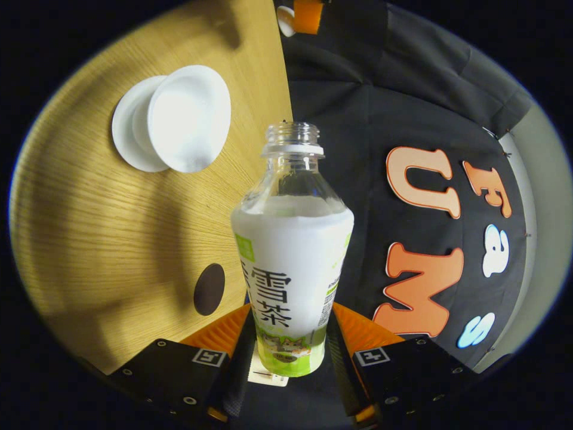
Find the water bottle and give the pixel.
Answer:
(292,250)

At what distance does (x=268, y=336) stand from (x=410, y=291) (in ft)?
1.650

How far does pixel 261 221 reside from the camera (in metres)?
0.067

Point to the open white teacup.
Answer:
[188, 117]

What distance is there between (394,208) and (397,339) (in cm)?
51.2

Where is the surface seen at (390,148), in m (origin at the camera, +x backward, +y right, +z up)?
(-0.552, 0.356, 0.262)

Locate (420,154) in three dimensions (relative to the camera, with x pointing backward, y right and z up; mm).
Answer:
(-506, 454, 236)

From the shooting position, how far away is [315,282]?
0.251 ft

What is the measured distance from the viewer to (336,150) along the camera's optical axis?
2.007 feet

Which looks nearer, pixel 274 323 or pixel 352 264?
pixel 274 323

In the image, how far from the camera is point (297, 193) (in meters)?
0.075

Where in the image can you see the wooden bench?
(102, 239)

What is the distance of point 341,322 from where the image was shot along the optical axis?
0.098 metres

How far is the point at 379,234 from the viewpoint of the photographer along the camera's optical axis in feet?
1.624

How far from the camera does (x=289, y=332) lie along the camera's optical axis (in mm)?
89

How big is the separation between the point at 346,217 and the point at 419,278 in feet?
1.743

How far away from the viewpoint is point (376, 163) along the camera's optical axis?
1.816 ft

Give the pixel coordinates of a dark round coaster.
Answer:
(209, 289)

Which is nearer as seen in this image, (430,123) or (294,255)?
(294,255)

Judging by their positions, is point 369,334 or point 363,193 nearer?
point 369,334

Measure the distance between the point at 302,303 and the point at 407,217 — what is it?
1.746ft
